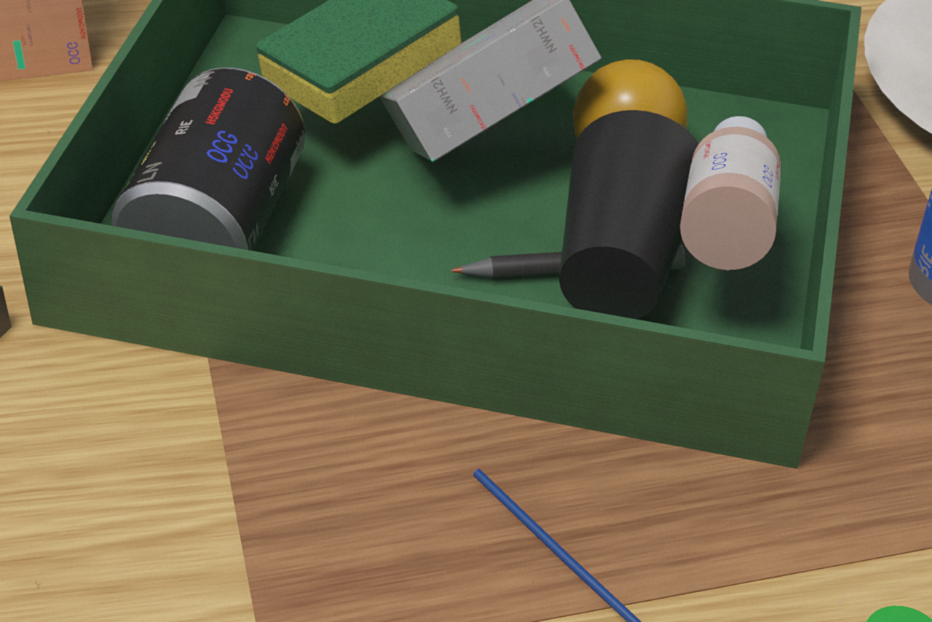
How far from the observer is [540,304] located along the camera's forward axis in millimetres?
786

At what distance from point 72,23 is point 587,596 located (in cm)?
49.2

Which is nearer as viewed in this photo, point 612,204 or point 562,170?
point 612,204

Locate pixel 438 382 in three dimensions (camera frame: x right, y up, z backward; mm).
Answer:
(-14, -35, -832)

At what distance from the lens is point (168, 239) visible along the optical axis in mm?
812

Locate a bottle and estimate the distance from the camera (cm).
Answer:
(732, 196), 81.0 cm

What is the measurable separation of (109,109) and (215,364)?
0.162 m

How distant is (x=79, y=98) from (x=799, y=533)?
0.512 m

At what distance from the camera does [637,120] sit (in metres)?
0.885

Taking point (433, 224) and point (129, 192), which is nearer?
point (129, 192)

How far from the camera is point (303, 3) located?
3.470 ft

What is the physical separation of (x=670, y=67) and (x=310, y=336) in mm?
327

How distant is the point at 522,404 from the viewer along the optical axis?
829mm

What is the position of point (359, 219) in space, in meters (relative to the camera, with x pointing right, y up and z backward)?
(-0.060, 0.051, -0.936)

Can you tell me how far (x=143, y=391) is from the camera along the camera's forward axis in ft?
2.765

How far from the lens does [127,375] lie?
2.790 feet

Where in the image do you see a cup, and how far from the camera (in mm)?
(624, 212), 842 mm

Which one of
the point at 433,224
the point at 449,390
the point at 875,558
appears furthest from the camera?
the point at 433,224

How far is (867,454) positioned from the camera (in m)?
0.824
